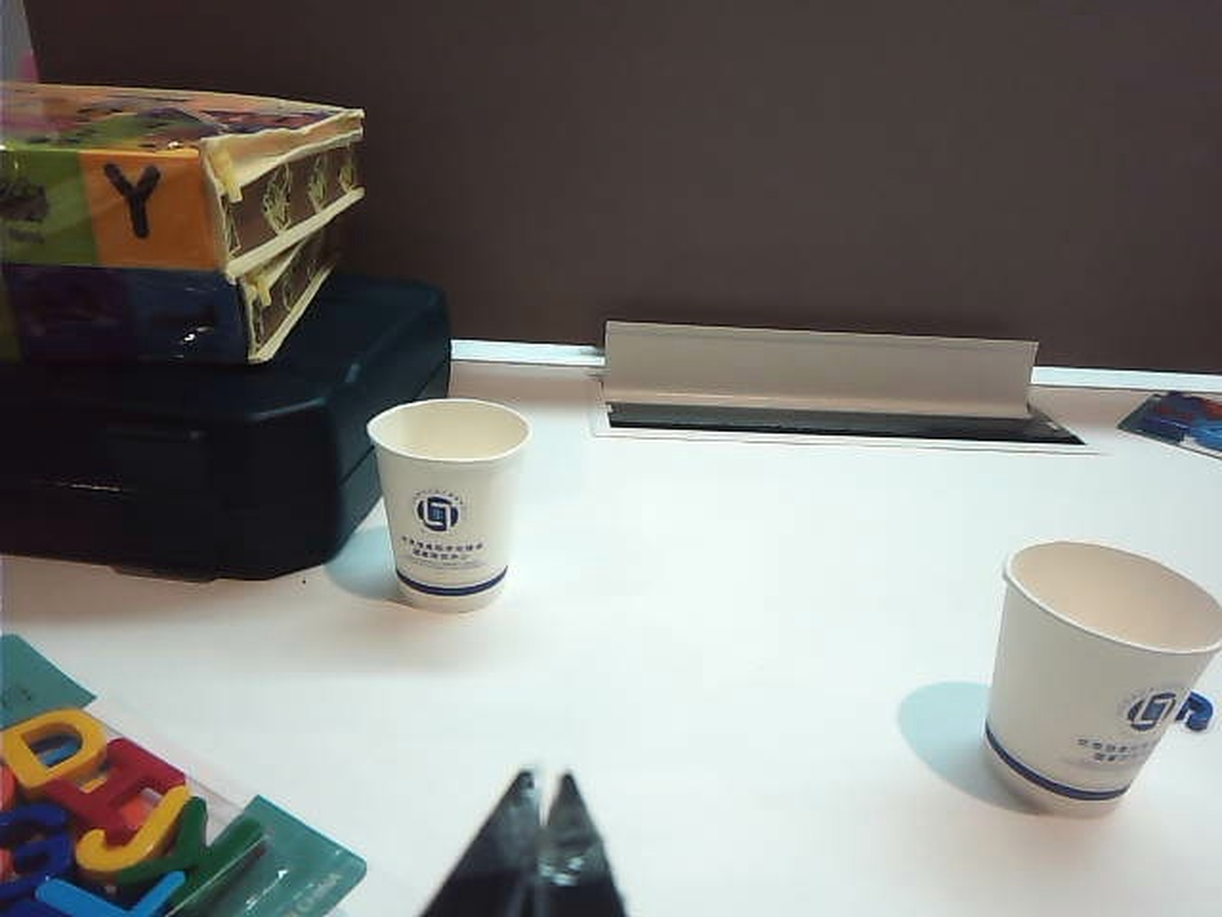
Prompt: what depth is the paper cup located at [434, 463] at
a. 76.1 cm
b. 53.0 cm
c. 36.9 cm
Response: c

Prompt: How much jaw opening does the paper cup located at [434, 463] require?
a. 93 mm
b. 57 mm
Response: b

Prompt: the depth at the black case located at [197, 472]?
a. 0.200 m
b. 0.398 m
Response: b

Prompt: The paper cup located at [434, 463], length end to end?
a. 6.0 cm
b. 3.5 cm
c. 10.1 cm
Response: c

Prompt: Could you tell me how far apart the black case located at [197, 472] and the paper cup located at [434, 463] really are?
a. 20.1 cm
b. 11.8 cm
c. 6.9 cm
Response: b

